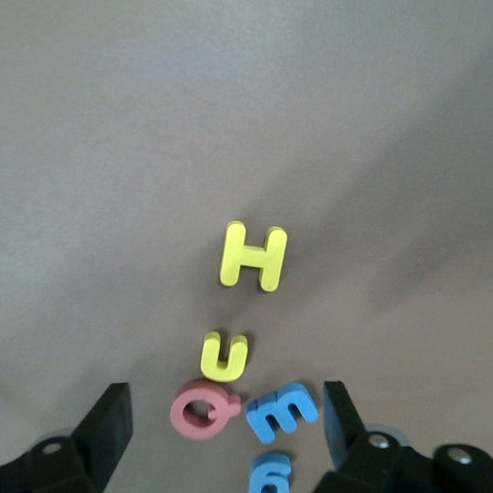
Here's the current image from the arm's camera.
Distance and direction, both horizontal and vertical, from the gripper's aim to the blue letter located at (272, 473) (cm)? Count right and up as positive. Answer: (+2.2, -8.1)
What's the approach distance from the fingertips to the blue letter located at (272, 473) (cm)? Answer: 6.0
